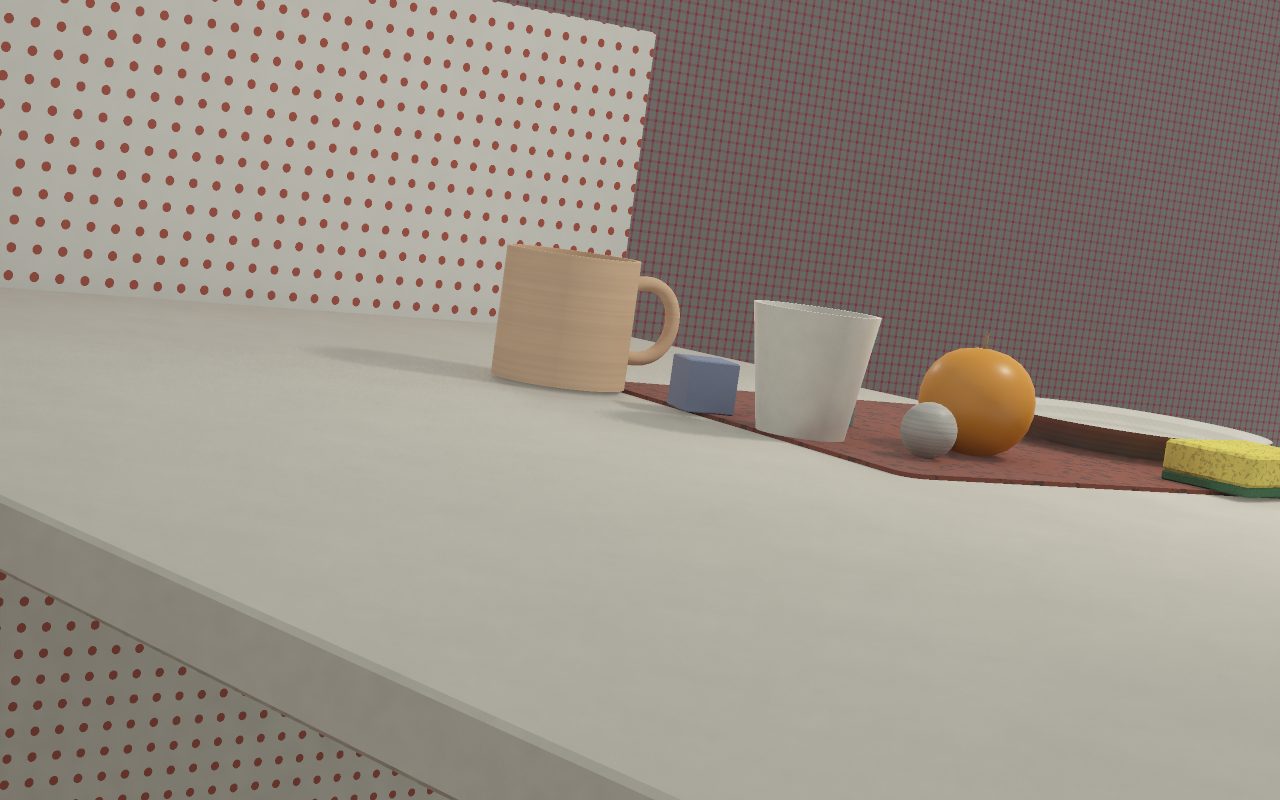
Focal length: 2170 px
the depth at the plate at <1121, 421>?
1.62 m

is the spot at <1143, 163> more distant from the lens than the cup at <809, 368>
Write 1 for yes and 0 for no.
1

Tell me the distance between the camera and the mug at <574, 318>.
1.42 m

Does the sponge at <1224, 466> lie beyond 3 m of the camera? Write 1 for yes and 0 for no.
0

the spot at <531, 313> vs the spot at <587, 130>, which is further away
the spot at <587, 130>

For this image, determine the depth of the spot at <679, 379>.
1.40 m

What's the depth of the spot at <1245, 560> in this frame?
1.07 m

